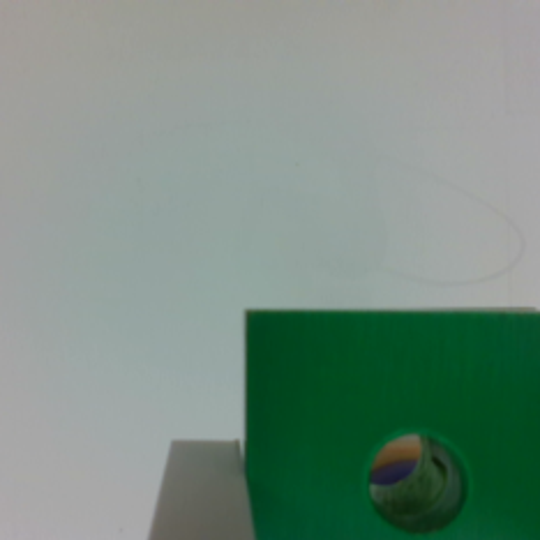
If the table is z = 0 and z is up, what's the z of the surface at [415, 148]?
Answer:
The surface at [415, 148] is 0.0in above the table.
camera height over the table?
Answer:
The lens's height over the table is 14.8in.
